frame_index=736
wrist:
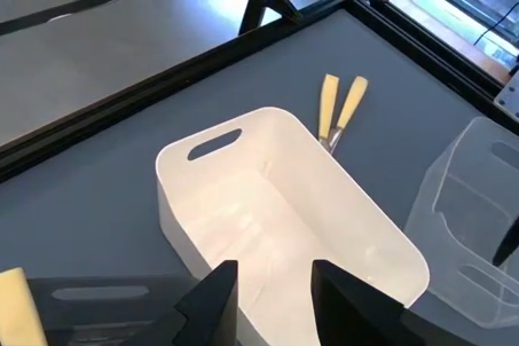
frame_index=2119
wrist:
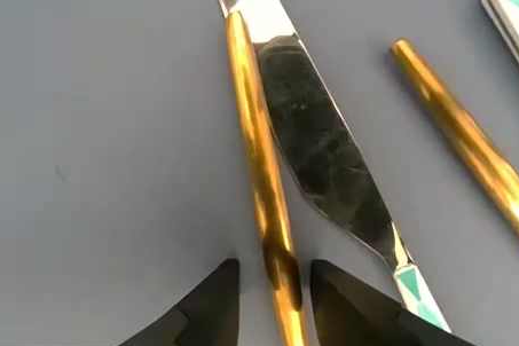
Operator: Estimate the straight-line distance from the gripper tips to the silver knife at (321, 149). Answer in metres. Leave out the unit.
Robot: 0.039
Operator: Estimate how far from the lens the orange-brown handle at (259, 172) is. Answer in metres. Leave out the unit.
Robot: 0.097
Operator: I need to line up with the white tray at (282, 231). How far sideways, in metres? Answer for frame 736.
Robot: right: 0.030
